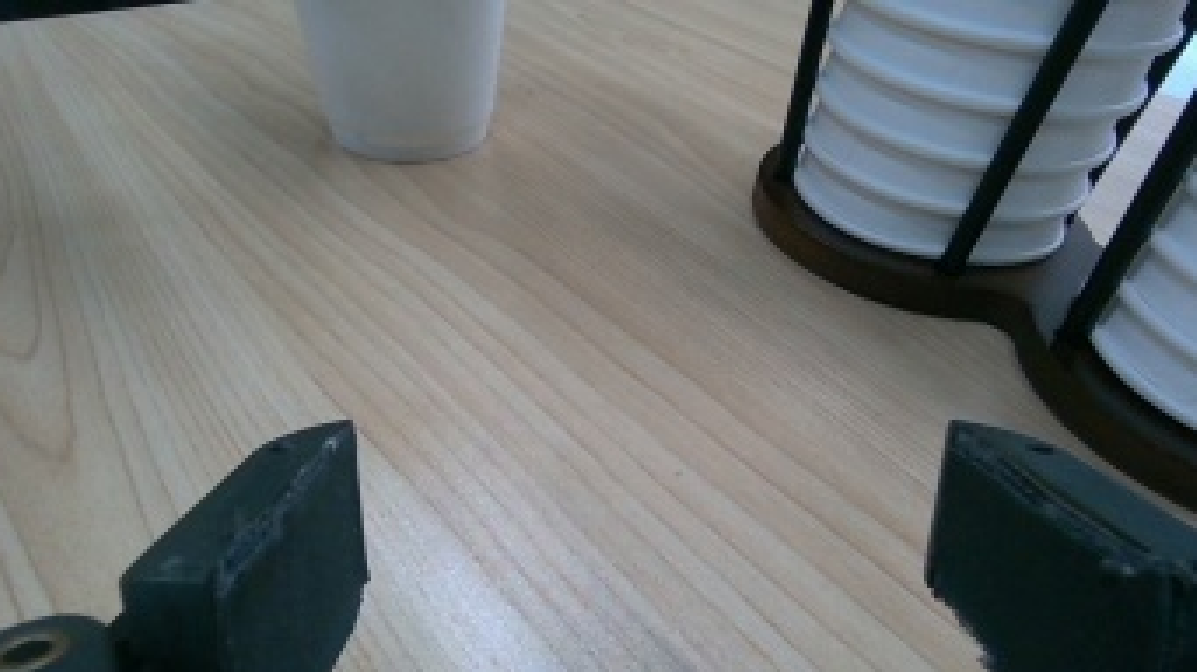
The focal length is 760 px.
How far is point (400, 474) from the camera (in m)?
0.16
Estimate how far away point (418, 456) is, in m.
0.17
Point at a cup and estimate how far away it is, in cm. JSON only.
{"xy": [404, 54], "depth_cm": 24.2}
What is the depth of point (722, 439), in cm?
17.8
